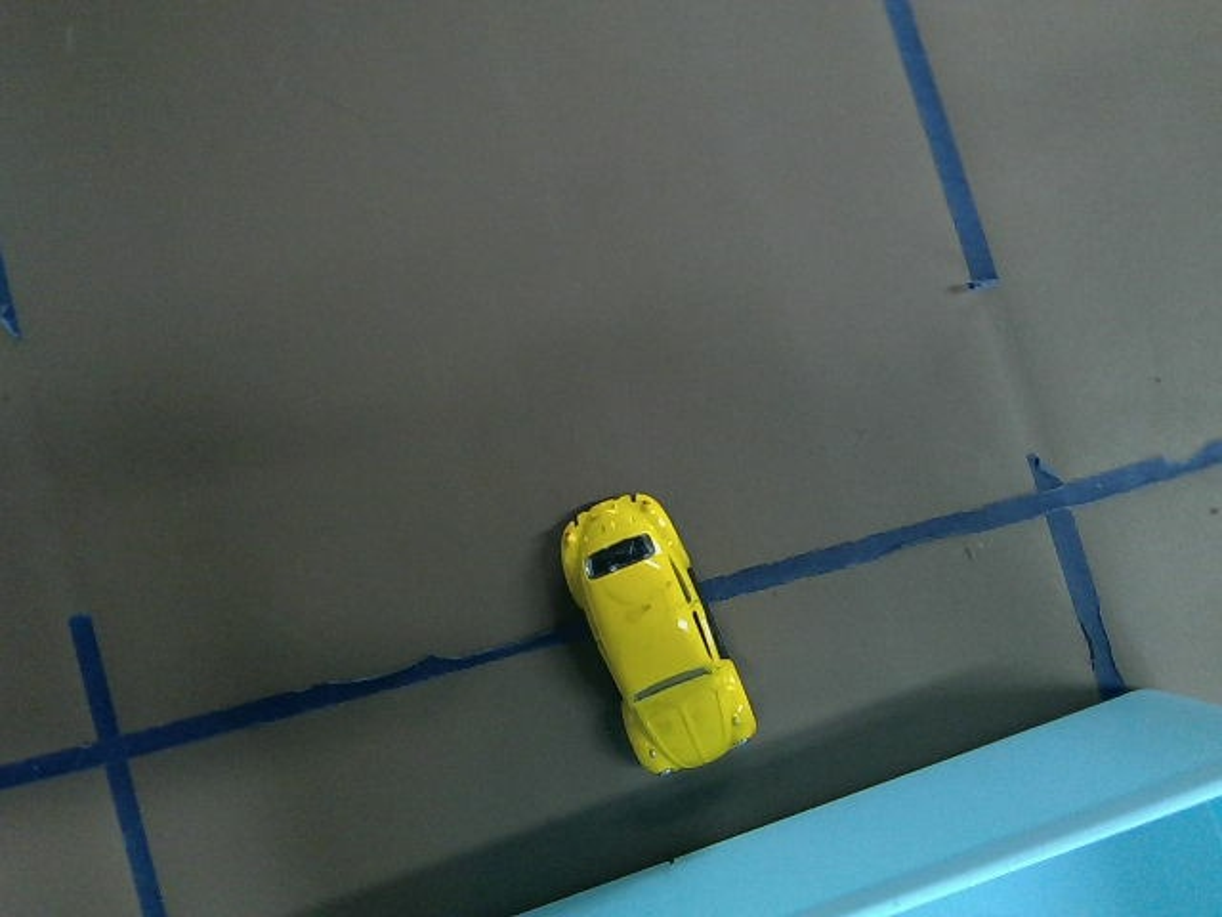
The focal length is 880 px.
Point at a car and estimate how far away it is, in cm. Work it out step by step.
Pixel: (684, 707)
Opposite edges: (602, 501), (706, 763)
Size in the image = sqrt((706 - 602)**2 + (763 - 501)**2) = 282 px
True size ~ 10.5 cm
Depth = focal length * true size / size in the image = 880 * 10.5 / 282 = 32.8 cm
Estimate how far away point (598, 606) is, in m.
0.32
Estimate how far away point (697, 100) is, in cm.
35.7
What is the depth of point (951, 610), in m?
0.35
